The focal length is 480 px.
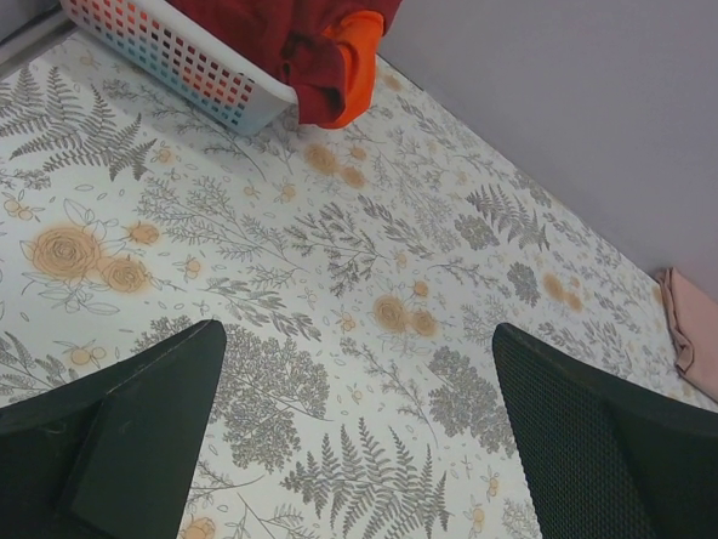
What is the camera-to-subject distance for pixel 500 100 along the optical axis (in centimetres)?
68.1

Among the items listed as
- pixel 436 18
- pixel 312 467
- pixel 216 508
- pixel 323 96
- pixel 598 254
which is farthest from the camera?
pixel 598 254

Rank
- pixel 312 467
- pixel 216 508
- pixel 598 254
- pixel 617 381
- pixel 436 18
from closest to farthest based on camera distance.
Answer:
pixel 617 381, pixel 216 508, pixel 312 467, pixel 436 18, pixel 598 254

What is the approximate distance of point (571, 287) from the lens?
66.3cm

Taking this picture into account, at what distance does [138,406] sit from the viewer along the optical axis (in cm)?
9.5

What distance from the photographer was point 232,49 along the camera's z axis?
15.68 inches

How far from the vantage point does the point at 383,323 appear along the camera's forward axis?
0.460 meters

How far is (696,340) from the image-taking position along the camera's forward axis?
750 mm

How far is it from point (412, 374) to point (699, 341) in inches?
22.93

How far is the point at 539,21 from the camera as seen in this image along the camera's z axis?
0.588 meters

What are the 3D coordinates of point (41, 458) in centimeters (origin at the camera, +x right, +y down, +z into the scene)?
(-4.5, 2.7, 6.7)

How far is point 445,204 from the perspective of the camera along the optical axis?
1.945 feet

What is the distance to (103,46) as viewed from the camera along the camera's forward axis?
430 millimetres

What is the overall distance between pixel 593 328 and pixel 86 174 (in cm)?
62.3

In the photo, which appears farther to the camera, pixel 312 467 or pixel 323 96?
pixel 323 96

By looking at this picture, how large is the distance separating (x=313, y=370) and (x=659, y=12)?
557 mm

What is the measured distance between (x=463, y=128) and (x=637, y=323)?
0.396m

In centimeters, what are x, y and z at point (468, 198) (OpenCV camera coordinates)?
(14.4, -9.3, 62.6)

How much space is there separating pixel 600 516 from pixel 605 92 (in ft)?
2.221

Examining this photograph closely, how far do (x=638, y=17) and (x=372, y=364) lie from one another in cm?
50.7

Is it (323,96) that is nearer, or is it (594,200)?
(323,96)

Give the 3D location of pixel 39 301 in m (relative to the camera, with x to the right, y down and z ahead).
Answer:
(-0.214, 0.022, 0.315)

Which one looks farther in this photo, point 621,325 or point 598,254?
point 598,254
